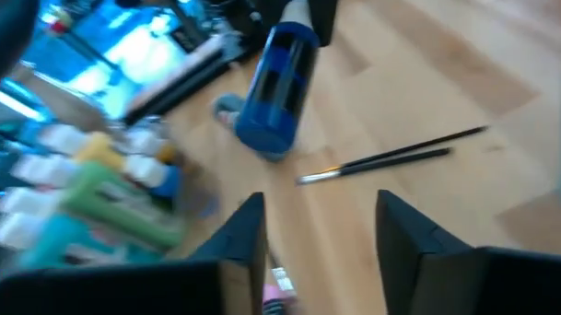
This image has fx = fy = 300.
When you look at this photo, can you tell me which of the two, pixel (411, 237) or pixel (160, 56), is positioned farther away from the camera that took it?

Pixel (160, 56)

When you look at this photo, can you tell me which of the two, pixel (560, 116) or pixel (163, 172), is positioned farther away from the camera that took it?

Pixel (163, 172)

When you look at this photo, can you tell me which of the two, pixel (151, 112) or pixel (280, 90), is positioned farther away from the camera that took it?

Pixel (151, 112)

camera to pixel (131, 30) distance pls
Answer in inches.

About 150.2 inches

